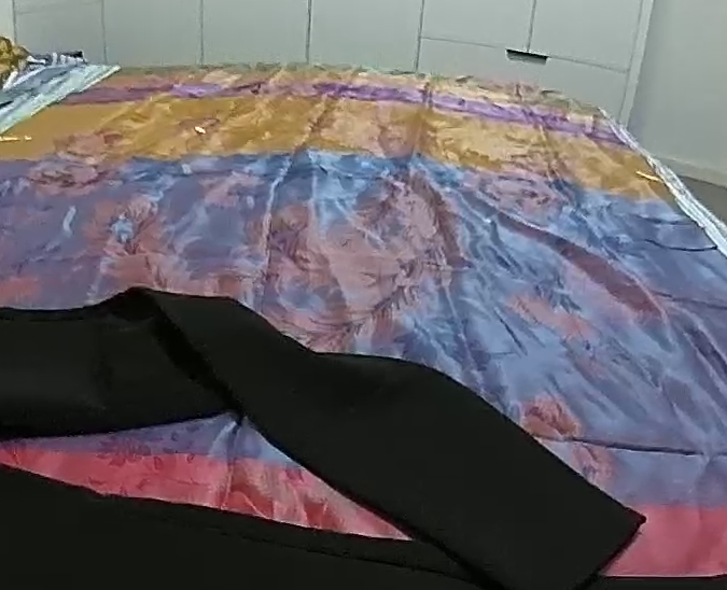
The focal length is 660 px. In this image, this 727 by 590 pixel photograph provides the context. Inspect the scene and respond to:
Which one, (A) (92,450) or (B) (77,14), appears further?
(B) (77,14)

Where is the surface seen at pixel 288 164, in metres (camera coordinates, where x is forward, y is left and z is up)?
(0.981, 0.111, 0.199)

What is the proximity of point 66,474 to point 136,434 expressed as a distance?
0.209 feet

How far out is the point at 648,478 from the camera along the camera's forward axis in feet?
1.471

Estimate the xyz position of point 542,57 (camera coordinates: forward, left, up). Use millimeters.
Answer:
(2302, -650, 905)

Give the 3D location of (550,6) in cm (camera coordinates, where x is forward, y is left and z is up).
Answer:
(220.1, -66.8, 107.9)

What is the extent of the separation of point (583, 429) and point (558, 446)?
0.033m

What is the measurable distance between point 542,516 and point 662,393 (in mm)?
215

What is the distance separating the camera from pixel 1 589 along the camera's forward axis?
31.2cm

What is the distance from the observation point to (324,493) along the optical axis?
42.1 cm

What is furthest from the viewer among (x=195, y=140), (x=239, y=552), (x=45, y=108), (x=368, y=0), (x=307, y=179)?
(x=368, y=0)

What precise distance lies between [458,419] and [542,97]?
1382 millimetres

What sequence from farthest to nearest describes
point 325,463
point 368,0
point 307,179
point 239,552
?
point 368,0, point 307,179, point 325,463, point 239,552

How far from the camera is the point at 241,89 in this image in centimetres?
141.7

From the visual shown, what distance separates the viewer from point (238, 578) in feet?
1.117

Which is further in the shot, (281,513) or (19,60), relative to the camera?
(19,60)

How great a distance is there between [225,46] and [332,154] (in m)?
1.545

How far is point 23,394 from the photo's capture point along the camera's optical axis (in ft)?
1.547

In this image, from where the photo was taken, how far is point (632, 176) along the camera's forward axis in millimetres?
1121

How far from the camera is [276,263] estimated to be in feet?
2.304

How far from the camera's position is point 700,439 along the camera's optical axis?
1.606ft

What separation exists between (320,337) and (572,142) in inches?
34.71

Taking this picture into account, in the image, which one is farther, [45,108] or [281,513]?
[45,108]
